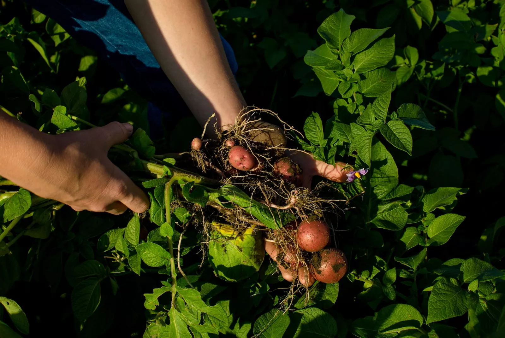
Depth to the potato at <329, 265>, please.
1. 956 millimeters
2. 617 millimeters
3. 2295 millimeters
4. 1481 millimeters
2
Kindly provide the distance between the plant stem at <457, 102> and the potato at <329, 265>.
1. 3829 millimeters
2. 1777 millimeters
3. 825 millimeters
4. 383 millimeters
4
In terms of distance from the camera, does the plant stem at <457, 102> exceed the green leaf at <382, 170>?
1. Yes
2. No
1
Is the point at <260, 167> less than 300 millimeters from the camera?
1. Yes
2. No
2
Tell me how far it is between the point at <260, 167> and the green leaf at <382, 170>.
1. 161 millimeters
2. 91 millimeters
1
